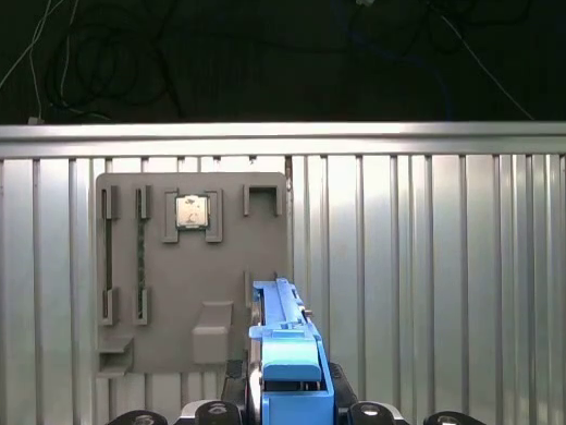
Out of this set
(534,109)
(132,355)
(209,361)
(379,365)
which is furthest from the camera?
(534,109)

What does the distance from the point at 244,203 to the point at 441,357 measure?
0.287 meters

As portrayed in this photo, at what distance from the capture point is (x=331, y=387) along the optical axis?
0.129m

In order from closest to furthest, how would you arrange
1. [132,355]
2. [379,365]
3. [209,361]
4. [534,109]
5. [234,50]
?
[209,361] → [132,355] → [379,365] → [234,50] → [534,109]

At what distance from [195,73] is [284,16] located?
0.329 m

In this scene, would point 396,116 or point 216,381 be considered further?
point 396,116

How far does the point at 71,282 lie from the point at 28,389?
0.127 metres

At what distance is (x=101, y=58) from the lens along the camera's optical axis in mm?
1296

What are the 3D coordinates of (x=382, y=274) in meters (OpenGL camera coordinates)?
(0.112, -0.070, -0.495)

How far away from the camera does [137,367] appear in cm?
45.9

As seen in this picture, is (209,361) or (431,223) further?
(431,223)

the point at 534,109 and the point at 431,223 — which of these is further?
the point at 534,109

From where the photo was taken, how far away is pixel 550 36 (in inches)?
55.74

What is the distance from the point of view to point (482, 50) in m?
1.394

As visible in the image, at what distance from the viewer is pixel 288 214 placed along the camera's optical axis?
0.487 meters

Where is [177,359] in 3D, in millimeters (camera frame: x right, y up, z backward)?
(-115, -161, -465)

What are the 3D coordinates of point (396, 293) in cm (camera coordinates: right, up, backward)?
(12.9, -9.2, -49.6)

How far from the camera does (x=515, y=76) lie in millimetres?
1405

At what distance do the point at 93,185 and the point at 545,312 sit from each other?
53.9cm

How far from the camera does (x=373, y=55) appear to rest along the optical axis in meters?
1.362

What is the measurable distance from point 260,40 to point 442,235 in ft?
3.383

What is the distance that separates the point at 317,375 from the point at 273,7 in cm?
138.6

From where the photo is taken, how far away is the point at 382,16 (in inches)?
53.62
